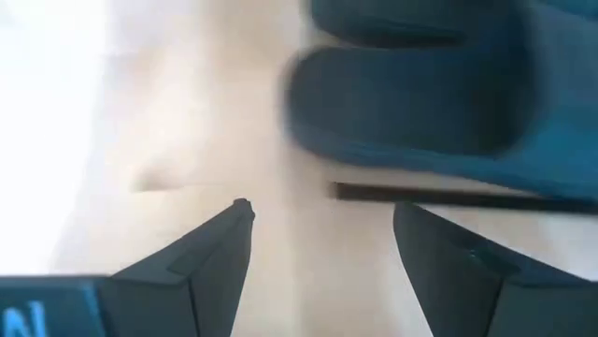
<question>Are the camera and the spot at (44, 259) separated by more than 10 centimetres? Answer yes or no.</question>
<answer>Yes</answer>
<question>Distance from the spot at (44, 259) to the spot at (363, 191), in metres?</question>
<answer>0.193 metres</answer>
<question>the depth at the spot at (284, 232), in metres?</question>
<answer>0.177 metres</answer>
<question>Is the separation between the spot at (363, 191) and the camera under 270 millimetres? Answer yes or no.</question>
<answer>Yes</answer>
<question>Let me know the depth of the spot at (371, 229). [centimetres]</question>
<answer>17.6 centimetres</answer>
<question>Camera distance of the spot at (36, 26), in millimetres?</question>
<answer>273 millimetres</answer>
